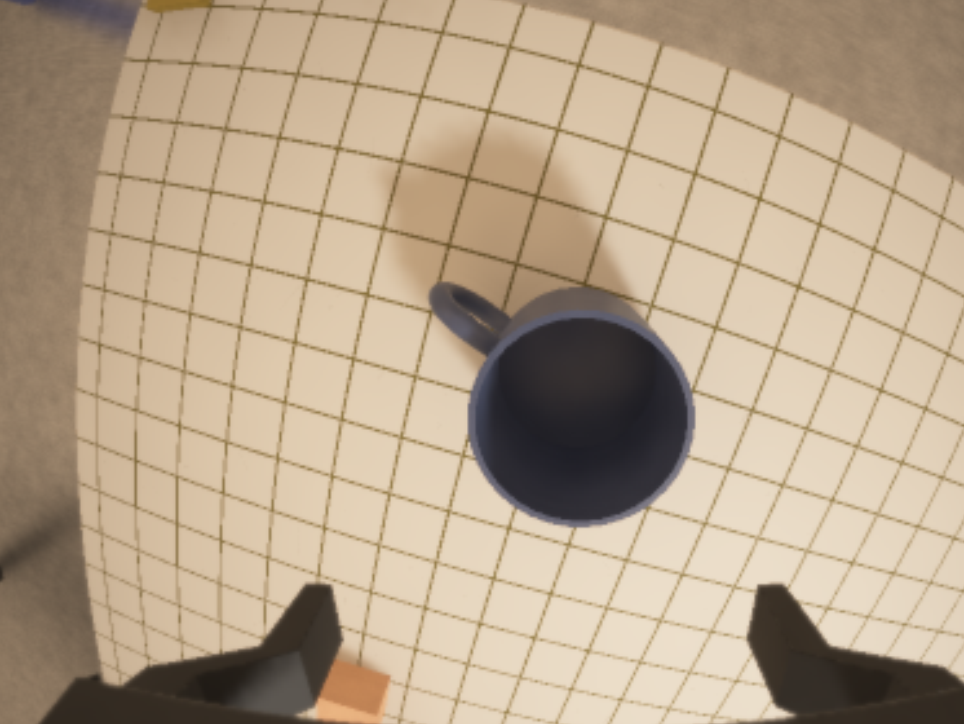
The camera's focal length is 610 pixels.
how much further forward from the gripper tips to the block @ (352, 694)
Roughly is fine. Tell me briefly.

About 188 mm, forward only.

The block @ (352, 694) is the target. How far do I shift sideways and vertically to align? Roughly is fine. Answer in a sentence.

Move 128 mm left and 209 mm down to align with the block @ (352, 694).

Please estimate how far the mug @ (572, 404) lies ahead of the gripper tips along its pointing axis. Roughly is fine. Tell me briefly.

Close to 211 mm.

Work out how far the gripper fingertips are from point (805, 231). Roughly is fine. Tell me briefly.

The fingertips are 263 mm from point (805, 231).

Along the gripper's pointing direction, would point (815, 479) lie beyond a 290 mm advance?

No.

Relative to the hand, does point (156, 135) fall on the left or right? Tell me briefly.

From what I can see, left.

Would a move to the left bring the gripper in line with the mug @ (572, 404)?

No.

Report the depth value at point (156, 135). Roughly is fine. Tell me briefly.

I'd say 272 mm.

